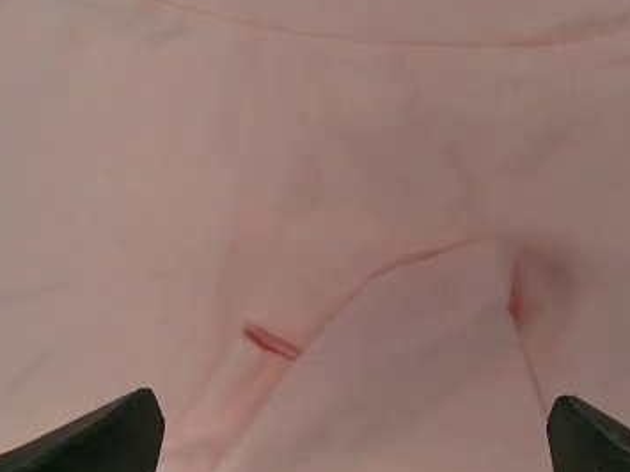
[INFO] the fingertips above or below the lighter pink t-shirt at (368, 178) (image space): below
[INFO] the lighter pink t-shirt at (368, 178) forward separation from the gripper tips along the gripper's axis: 130 millimetres
